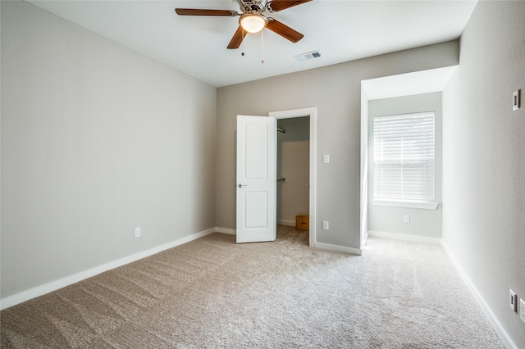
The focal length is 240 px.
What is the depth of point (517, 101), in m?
1.489
